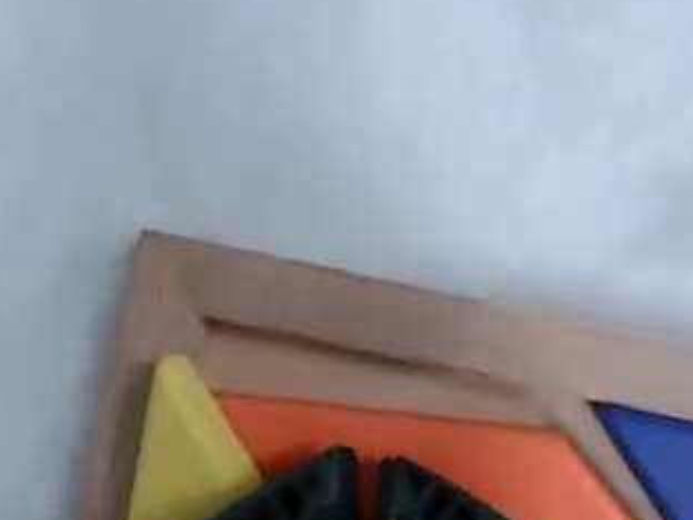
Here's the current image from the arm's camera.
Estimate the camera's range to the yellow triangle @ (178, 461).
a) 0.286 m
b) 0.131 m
b
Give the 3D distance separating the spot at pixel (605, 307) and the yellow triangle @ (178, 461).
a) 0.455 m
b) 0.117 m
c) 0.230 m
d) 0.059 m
d
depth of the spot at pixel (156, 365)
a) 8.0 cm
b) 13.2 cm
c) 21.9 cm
b
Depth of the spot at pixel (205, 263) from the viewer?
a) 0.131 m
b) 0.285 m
a
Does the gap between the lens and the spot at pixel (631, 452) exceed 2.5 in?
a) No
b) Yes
b
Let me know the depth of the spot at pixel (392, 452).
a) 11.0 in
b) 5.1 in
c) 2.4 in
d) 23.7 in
b
